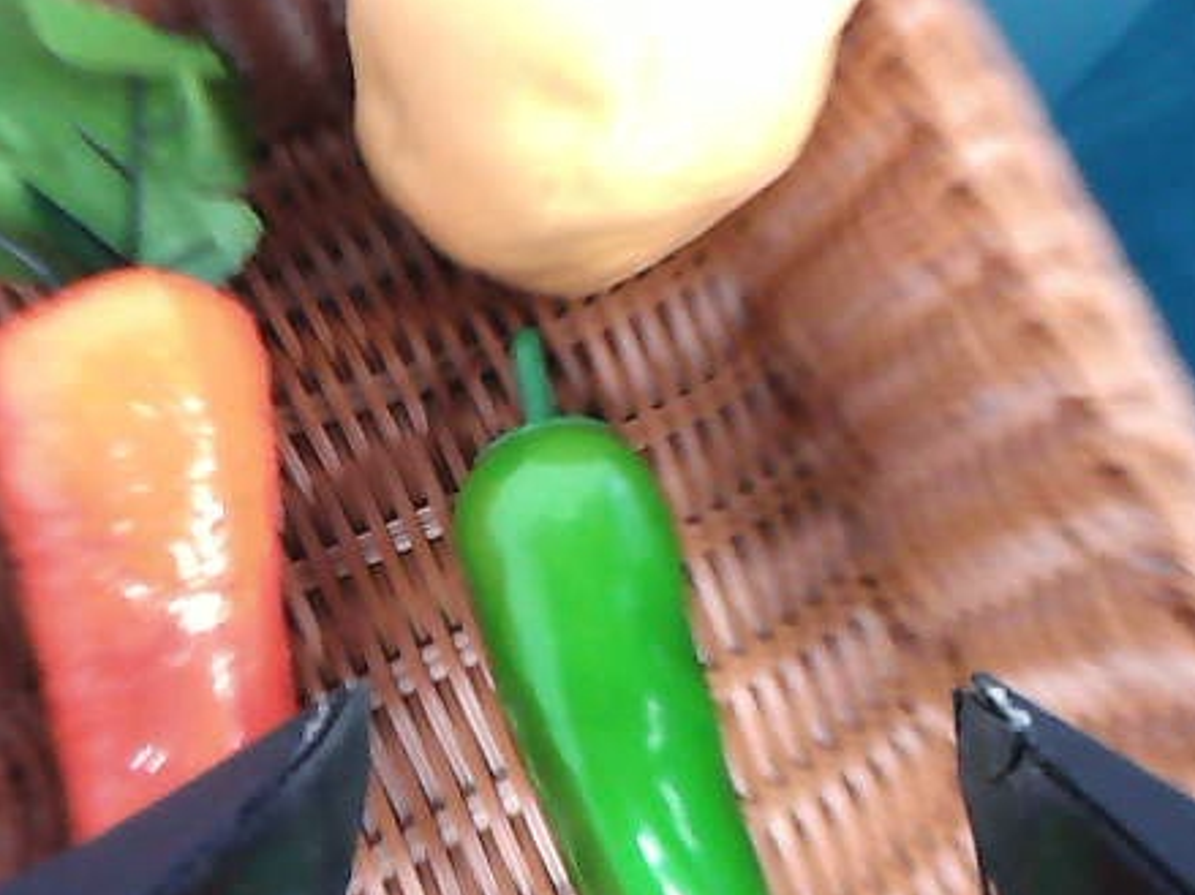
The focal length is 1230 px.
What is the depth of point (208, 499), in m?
0.175
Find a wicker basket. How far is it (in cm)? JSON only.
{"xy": [975, 417], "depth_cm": 18.9}
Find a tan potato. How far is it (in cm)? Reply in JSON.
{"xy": [592, 23], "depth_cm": 15.5}
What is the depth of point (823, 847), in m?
0.206
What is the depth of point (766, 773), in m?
0.207
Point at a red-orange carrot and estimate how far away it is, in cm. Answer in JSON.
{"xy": [134, 499], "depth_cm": 17.2}
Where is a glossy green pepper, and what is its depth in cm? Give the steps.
Location: (611, 744)
Endpoints: (531, 784), (717, 720)
Apparent size = √((717 - 531)² + (784 - 720)²) = 197 px
Actual size ≈ 2.9 cm
Depth = focal length · actual size / apparent size = 1230 · 2.9 / 197 = 18.1 cm
